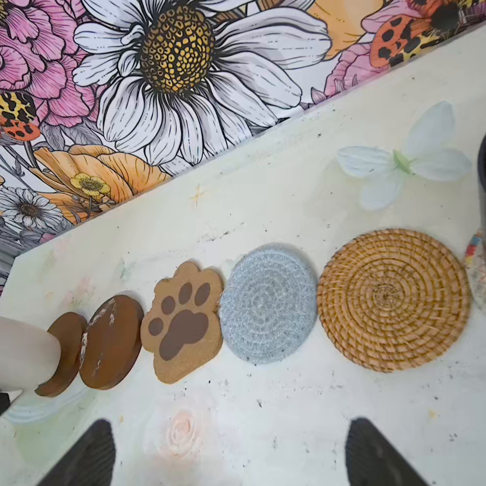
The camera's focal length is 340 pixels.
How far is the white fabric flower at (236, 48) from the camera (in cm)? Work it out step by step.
Actual size ≈ 27.5 cm
Edges: (84, 48), (328, 48)
Size in the image = 328 − 84 = 244 px
Distance from the camera = focal length × actual size ÷ size in the image = 340 × 27.5 ÷ 244 = 38.3 cm
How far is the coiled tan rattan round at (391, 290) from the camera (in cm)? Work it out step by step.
Actual size ≈ 10.3 cm
Edges: (377, 230), (409, 367)
Size in the image = √((409 − 377)² + (367 − 230)²) = 141 px
Distance from the camera = focal length × actual size ÷ size in the image = 340 × 10.3 ÷ 141 = 24.8 cm
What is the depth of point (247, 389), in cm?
29.9
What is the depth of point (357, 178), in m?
0.325
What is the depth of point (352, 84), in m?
0.408
